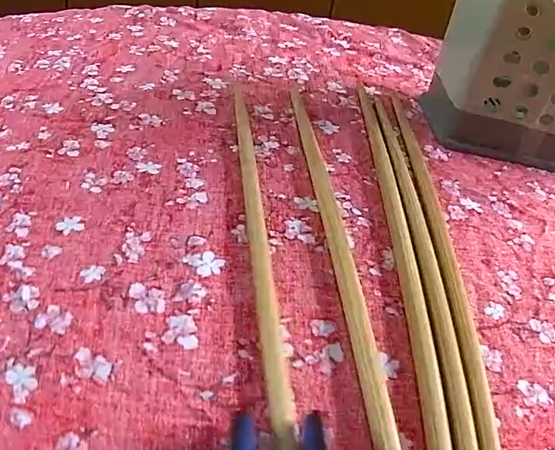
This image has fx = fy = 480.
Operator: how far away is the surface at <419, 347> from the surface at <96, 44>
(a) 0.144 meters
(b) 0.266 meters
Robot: (b) 0.266 meters
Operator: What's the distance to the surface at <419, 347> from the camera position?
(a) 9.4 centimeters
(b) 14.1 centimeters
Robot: (b) 14.1 centimeters
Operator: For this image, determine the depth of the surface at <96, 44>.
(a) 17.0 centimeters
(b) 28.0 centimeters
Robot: (b) 28.0 centimeters
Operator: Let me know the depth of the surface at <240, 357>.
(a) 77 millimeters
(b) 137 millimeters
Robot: (b) 137 millimeters
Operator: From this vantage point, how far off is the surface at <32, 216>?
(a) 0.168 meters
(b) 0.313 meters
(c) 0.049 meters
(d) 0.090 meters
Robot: (a) 0.168 meters
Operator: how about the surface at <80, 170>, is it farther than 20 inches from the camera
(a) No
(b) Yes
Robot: (a) No
